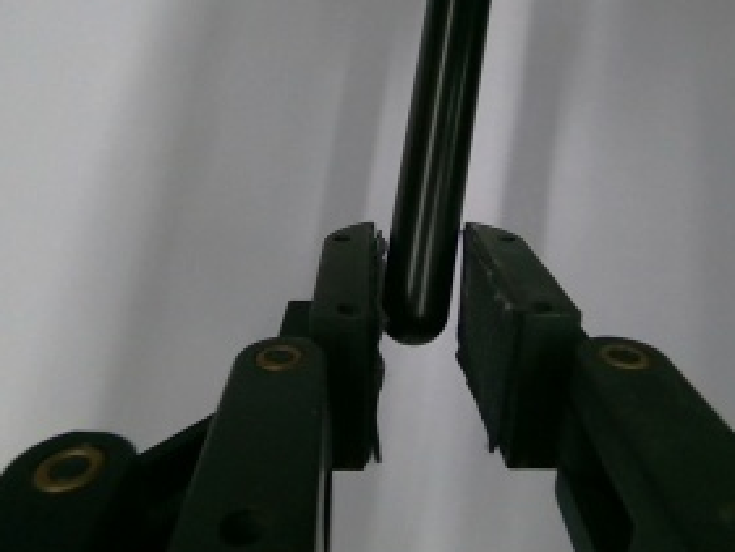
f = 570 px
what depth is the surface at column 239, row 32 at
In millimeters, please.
181 millimeters, roughly.
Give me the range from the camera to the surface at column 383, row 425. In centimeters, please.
Roughly 14.9 centimeters.
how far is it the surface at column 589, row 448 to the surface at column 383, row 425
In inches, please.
It's about 3.3 inches.
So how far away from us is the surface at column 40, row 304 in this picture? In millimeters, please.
I'd say 159 millimeters.
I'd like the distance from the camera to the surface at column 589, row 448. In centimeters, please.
I'd estimate 7.1 centimeters.
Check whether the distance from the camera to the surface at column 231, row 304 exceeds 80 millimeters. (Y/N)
Y.
